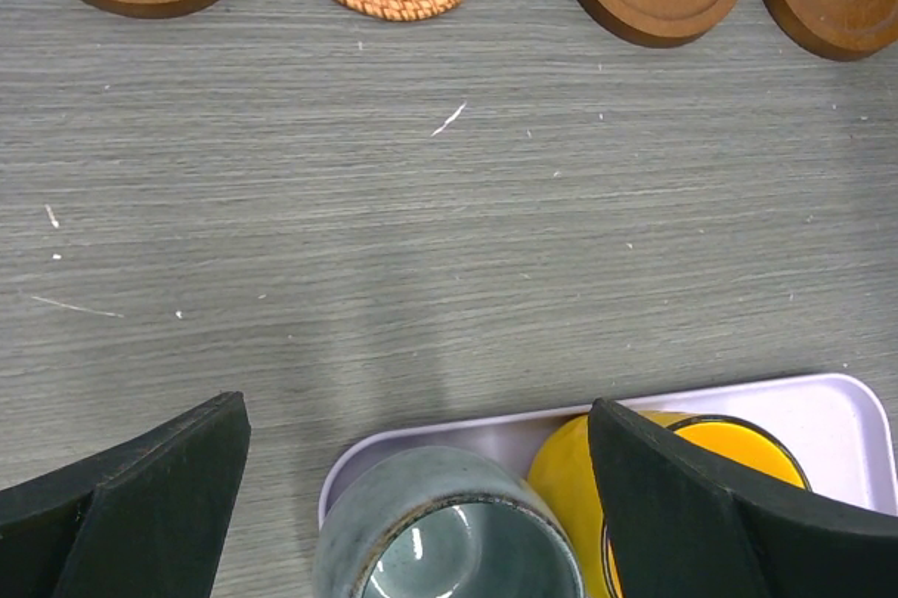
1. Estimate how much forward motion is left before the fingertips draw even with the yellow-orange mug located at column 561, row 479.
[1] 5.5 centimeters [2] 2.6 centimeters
[2]
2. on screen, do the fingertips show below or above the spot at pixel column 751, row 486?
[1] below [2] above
[2]
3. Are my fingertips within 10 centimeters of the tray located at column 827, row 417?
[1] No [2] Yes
[1]
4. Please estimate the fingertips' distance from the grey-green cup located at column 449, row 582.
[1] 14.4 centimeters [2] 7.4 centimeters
[1]
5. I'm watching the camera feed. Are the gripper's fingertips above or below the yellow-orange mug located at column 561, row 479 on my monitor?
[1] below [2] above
[2]
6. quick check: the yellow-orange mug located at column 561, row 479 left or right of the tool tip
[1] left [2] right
[2]
